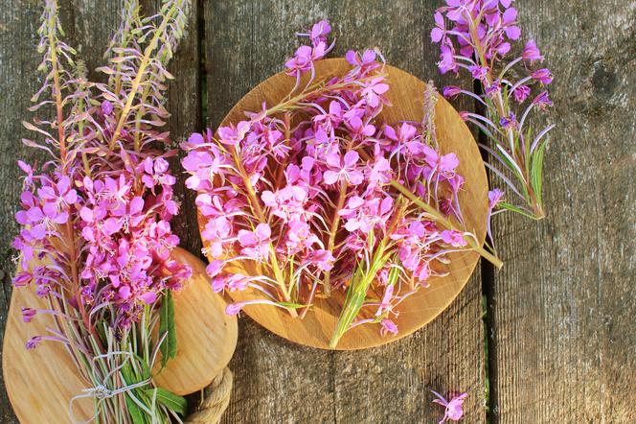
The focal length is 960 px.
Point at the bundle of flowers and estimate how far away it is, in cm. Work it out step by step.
Pixel: (329, 197)
Endpoints: (183, 145), (496, 260)
Span in pixels = sqrt((496 - 183)^2 + (260 - 145)^2) = 333 px
Actual span ≈ 24.9 cm
Depth = focal length * actual span / span in pixels = 960 * 24.9 / 333 = 71.8 cm
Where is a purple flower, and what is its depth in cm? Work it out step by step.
Pixel: (203, 167)
Endpoints: (186, 184), (219, 152)
Span in pixels = sqrt((219 - 186)^2 + (184 - 152)^2) = 46 px
Actual span ≈ 3.4 cm
Depth = focal length * actual span / span in pixels = 960 * 3.4 / 46 = 71.0 cm
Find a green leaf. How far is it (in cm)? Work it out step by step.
Pixel: (168, 329)
Endpoints: (164, 366), (169, 290)
Span in pixels = sqrt((169 - 164)^2 + (366 - 290)^2) = 76 px
Actual span ≈ 5.9 cm
Depth = focal length * actual span / span in pixels = 960 * 5.9 / 76 = 74.5 cm
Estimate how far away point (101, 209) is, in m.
0.697
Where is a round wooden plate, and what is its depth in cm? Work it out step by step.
Pixel: (468, 200)
Endpoints: (351, 349), (405, 73)
Span in pixels = sqrt((405 - 351)^2 + (349 - 73)^2) = 281 px
Actual span ≈ 22.2 cm
Depth = focal length * actual span / span in pixels = 960 * 22.2 / 281 = 75.8 cm
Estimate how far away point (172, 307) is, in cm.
73.9
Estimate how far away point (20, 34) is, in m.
0.811
